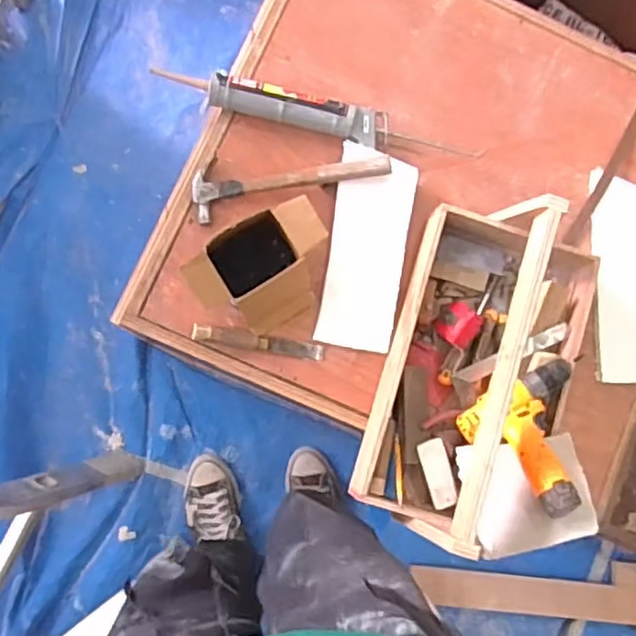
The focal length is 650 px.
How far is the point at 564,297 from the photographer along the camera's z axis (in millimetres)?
1043

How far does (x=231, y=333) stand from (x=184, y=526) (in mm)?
505

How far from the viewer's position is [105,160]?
1329 millimetres

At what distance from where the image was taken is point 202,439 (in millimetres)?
1321

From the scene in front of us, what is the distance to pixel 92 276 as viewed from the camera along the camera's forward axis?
4.412ft

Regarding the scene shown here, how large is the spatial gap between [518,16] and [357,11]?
284 millimetres

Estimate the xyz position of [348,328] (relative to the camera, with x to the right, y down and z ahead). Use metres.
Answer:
(0.049, 0.017, 1.040)

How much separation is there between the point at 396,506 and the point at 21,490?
0.585 meters

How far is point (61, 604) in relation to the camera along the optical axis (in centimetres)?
123.7

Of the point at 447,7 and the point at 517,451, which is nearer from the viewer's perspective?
the point at 517,451

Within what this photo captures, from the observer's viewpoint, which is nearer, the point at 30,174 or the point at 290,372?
the point at 290,372

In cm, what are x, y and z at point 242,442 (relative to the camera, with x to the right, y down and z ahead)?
(-15.4, 25.6, 132.7)

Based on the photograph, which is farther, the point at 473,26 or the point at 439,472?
the point at 473,26

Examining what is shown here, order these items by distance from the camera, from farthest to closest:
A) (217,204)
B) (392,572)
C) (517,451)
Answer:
(217,204), (517,451), (392,572)

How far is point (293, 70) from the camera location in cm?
106.5

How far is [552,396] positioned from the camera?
989 mm

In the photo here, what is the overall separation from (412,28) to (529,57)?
0.687ft

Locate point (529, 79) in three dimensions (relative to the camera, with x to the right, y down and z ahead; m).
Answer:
(0.363, -0.410, 1.124)

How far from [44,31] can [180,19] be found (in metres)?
0.274

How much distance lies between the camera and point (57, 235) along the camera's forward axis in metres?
1.304

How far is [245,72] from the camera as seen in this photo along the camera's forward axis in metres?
1.054

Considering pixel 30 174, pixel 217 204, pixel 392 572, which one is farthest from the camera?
pixel 30 174

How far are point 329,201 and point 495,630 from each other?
962 millimetres
